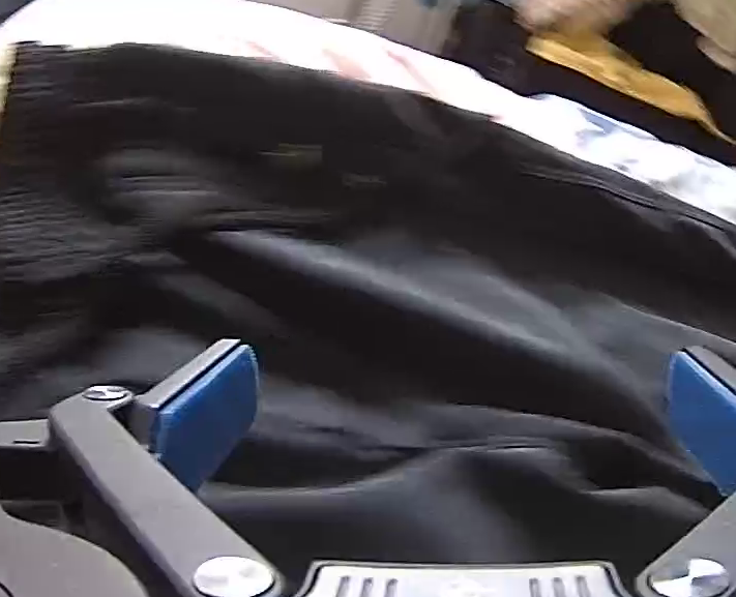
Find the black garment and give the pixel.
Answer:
(431, 274)

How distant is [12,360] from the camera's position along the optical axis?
0.316m

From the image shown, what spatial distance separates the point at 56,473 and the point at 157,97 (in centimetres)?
35.0

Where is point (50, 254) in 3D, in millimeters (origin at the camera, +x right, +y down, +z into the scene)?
(-151, -17, 348)

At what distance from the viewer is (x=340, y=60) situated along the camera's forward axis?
0.561 m

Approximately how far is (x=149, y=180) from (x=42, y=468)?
31.6 centimetres

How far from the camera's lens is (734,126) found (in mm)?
1224

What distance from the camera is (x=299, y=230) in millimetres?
414

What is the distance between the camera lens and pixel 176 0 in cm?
55.5

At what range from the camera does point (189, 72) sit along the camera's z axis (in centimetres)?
41.4

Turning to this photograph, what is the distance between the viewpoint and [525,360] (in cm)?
37.1

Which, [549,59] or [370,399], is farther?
[549,59]

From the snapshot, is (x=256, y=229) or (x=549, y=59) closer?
(x=256, y=229)

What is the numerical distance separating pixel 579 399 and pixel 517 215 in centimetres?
14.3

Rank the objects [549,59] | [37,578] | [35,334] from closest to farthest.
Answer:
[37,578] → [35,334] → [549,59]

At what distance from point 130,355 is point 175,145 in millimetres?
128

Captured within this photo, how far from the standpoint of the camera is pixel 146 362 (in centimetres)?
33.7

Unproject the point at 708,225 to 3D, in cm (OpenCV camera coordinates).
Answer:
(23.9, -4.7, 50.8)
